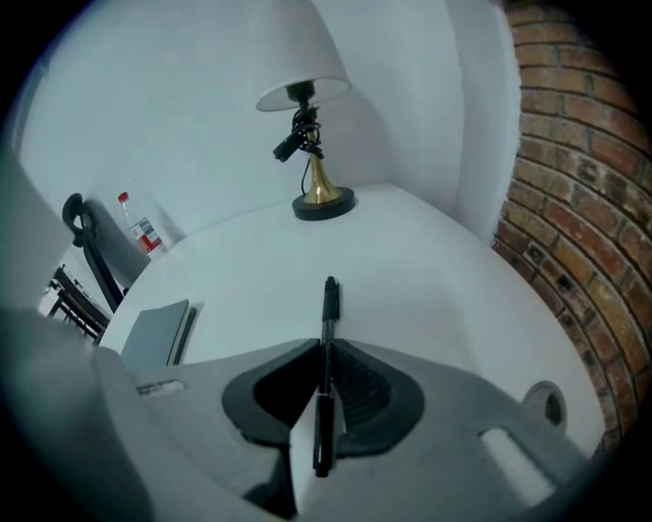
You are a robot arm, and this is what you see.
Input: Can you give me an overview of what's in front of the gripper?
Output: A white table stands in a corner with a pale wall behind it and another wall on the right. A lamp with a white shade is near the back of the table, a grey notebook lies on the left, and a black pen is at the gripper's jaws. A clear bottle with a red cap is by the left edge of the table.
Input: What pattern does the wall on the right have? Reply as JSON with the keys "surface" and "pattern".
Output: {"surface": "right wall", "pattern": "rows of reddish-brown bricks with mortar lines"}
Input: Estimate depth: the black pen at pixel 329,305. [inches] Just the number.
Output: 5.3
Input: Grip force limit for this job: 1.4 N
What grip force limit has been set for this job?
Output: 1.4 N
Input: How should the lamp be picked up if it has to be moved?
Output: Hold it by its brass stem or dark base rather than the shade, and mind the cord wrapped around it.
Input: what depth is the point at 293,239 at
[inches] Just the number.
Output: 9.7
